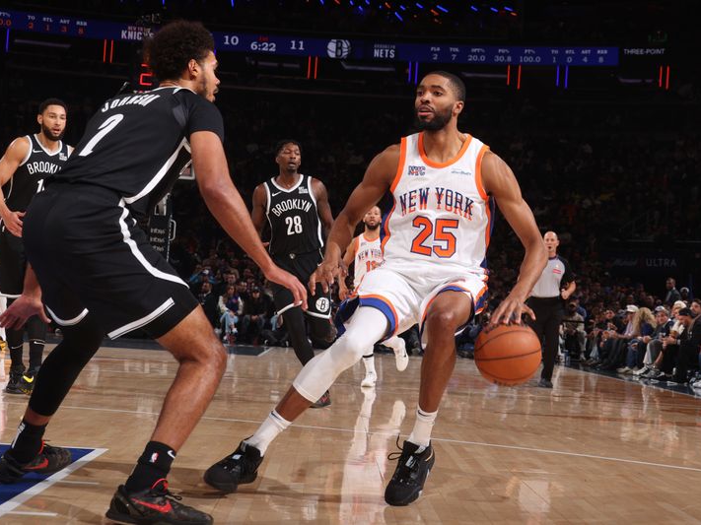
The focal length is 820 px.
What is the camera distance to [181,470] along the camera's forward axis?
3.65 m

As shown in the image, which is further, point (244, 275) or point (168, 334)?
point (244, 275)

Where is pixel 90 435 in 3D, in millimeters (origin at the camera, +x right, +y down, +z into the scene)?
(-1389, 926, 4383)

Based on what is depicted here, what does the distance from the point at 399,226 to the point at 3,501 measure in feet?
6.93

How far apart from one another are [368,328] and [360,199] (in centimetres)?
78

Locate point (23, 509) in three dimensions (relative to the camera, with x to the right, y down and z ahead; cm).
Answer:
(-113, 85, 283)

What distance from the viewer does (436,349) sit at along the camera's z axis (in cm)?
362

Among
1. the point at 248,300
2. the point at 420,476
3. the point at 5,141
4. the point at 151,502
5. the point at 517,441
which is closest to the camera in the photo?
the point at 151,502

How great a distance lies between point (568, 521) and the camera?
3.05 meters

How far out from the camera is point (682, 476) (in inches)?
162

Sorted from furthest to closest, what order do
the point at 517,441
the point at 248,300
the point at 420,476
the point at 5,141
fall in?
the point at 5,141, the point at 248,300, the point at 517,441, the point at 420,476

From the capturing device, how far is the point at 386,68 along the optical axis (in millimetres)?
28608

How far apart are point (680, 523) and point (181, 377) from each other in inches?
76.6

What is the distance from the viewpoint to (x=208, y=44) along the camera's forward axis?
325cm

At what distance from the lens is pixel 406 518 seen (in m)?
3.01

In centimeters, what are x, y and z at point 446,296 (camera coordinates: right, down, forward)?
(43, 16, 369)

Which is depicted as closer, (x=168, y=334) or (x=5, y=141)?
(x=168, y=334)

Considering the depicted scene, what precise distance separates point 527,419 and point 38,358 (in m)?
3.97

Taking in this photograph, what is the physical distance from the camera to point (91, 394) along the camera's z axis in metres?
6.39

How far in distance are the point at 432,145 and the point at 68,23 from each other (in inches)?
948

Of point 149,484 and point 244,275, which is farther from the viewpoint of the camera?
point 244,275

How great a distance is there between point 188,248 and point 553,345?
14299 mm

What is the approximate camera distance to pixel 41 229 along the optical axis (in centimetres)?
290
